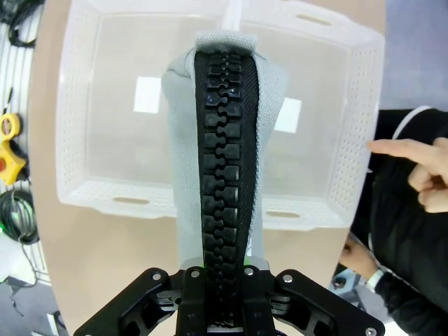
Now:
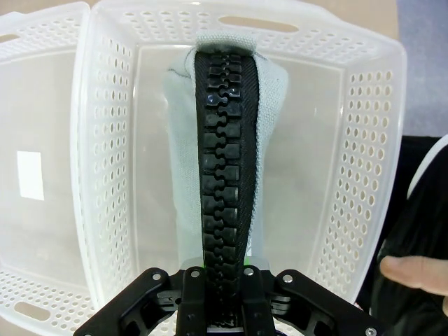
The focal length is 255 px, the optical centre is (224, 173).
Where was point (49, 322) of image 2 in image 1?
[150, 204]
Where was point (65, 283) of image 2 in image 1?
[156, 183]
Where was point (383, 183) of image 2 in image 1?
[373, 103]
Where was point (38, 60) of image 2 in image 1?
[163, 18]
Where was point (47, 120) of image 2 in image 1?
[170, 58]
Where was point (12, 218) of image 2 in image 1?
[118, 130]
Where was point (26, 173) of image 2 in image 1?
[143, 93]
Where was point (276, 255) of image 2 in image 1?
[312, 157]
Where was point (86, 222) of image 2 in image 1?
hidden
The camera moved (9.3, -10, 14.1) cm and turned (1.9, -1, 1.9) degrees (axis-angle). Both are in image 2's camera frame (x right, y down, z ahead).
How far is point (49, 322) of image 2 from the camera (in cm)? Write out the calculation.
Same point in image 1: (150, 204)
Lens distortion: too large to triangulate
Depth by eye ≈ 18.7 cm
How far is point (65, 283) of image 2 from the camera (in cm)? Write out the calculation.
Same point in image 1: (156, 183)
Lens distortion: too large to triangulate
Depth by eye ≈ 24.1 cm
